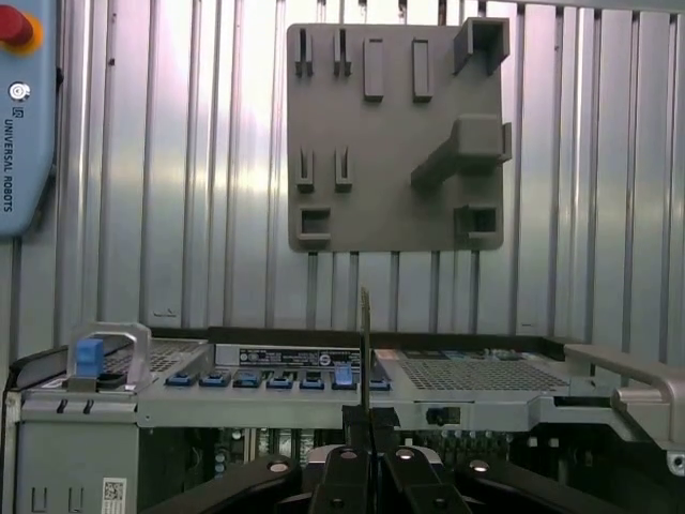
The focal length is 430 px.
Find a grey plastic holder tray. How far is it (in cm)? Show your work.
Pixel: (400, 139)
Edge pixels: (397, 26), (401, 250)
Size in the image = sqrt((401 - 397)^2 + (250 - 26)^2) = 224 px
Real size ≈ 21.6 cm
Depth = focal length * real size / size in the image = 430 * 21.6 / 224 = 41.5 cm
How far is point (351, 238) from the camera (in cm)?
40.5
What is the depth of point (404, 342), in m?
0.394
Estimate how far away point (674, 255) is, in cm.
42.7
